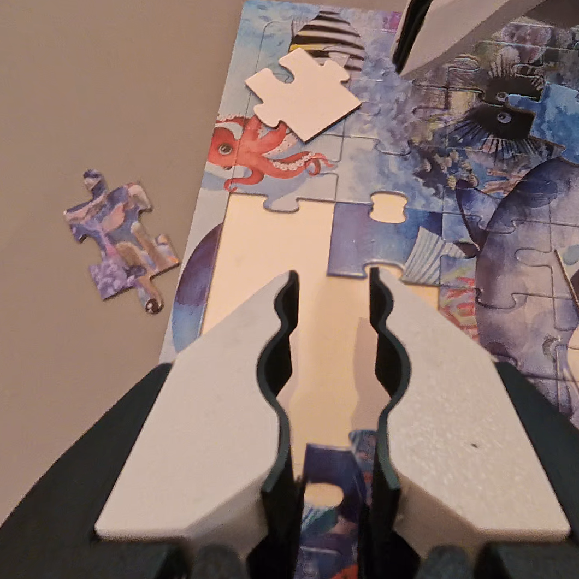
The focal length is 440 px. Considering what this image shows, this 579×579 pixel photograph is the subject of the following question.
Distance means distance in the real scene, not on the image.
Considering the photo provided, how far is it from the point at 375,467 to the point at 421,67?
154 mm

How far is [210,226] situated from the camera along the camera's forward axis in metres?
0.20

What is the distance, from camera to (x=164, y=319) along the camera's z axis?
18.4 centimetres

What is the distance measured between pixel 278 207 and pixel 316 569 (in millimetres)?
143

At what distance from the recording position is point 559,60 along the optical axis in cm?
21.6

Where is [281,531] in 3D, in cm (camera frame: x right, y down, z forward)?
(-0.2, 8.5, 14.9)

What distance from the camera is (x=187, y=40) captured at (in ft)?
0.79

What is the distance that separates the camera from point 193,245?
0.20 m

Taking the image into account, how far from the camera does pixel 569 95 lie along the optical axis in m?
0.21

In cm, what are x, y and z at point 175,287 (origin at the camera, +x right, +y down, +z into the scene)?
(-4.6, 0.0, 19.0)

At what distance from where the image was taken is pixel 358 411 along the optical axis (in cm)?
16.2

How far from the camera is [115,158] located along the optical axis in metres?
0.22

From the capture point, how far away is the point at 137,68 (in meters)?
0.23

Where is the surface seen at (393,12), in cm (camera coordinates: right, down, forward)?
(5.6, -14.3, 23.6)
